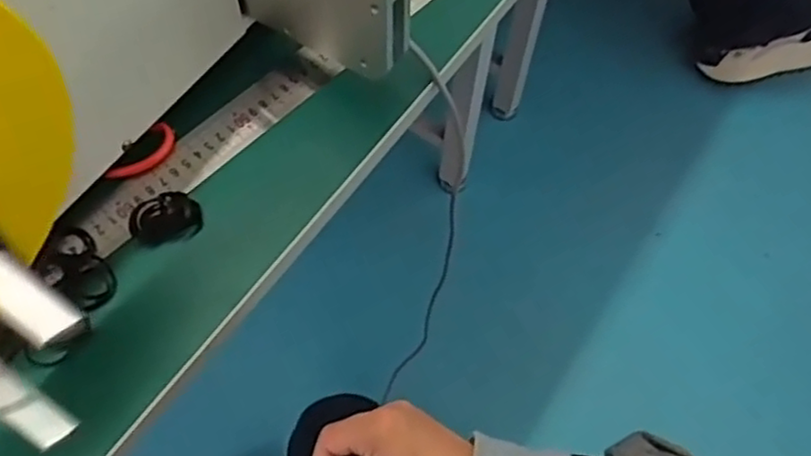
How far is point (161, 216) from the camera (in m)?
0.44
